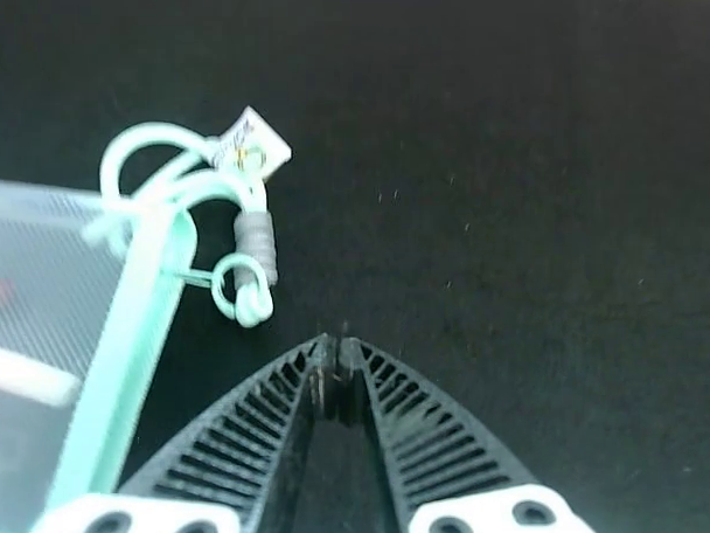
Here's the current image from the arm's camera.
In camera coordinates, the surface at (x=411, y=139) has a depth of 10.5 inches.
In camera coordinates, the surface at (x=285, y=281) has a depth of 8.6 inches.
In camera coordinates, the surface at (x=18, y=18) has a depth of 11.7 inches.
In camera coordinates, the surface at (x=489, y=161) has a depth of 10.3 inches.
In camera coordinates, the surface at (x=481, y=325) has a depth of 8.4 inches.
